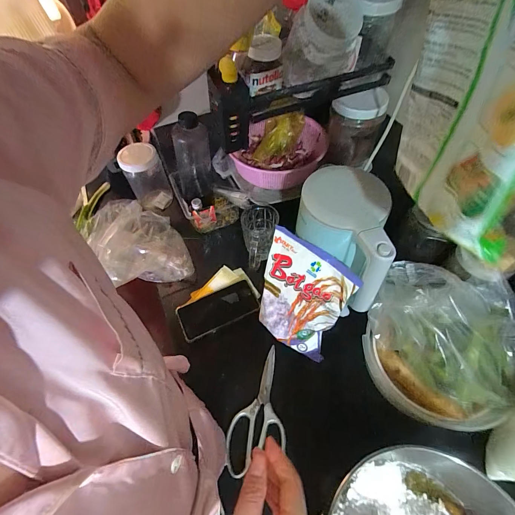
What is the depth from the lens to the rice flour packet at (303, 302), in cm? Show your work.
Opposite edges: (322, 250), (275, 339)
Actual size parallel to the image plane ~ 17.5 cm
Size in the image = sqrt((322 - 275)**2 + (339 - 250)**2) = 101 px
Focal length ~ 290 px
Distance from the camera = focal length * actual size / size in the image = 290 * 17.5 / 101 = 50.2 cm
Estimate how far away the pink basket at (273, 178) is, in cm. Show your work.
Opposite edges: (230, 154), (325, 154)
Actual size parallel to the image plane ~ 21.5 cm
Size in the image = 325 - 230 = 95 px
Distance from the camera = focal length * actual size / size in the image = 290 * 21.5 / 95 = 65.6 cm
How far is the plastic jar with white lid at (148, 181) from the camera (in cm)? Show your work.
Opposite edges: (129, 144), (165, 209)
Actual size parallel to the image plane ~ 18.9 cm
Size in the image = sqrt((165 - 129)**2 + (209 - 144)**2) = 74 px
Distance from the camera = focal length * actual size / size in the image = 290 * 18.9 / 74 = 74.1 cm
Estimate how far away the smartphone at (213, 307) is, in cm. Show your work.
Opposite edges: (182, 332), (259, 298)
Actual size parallel to the image plane ~ 17.3 cm
Size in the image = sqrt((259 - 182)**2 + (332 - 298)**2) = 84 px
Distance from the camera = focal length * actual size / size in the image = 290 * 17.3 / 84 = 59.7 cm
